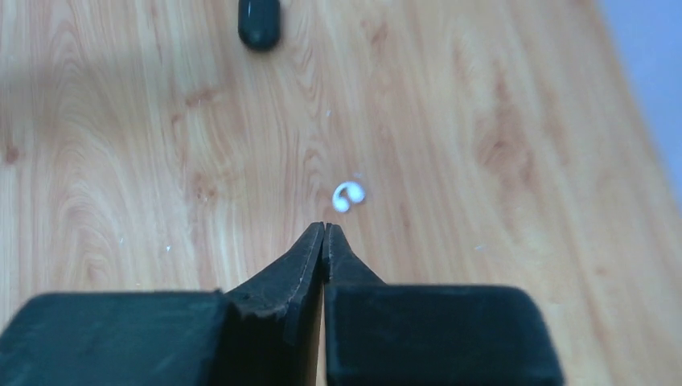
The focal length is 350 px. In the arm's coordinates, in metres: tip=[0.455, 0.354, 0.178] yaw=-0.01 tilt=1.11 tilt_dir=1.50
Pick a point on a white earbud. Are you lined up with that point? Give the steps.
White earbud: at (351, 186)
Where the gripper would land, going straight down: (313, 251)
Offset right in the picture ≈ 0.033 m
Offset up in the picture ≈ 0.057 m
Picture right, in the arm's axes = (cos(yaw), sin(yaw)) = (cos(-0.01), sin(-0.01)) = (1.000, -0.010)
Picture up, in the arm's axes = (-sin(yaw), cos(yaw)) = (0.010, 1.000)
Move = offset right · picture right + offset up · picture up = 0.033 · (1.000, -0.010) + 0.057 · (0.010, 1.000) = (0.034, 0.057) m
New position = tip + move = (0.455, 0.354) + (0.034, 0.057) = (0.489, 0.411) m
Length of the move = √(0.034² + 0.057²) = 0.066 m
Lined up (within 0.02 m)? 0.066 ≥ 0.02, so no
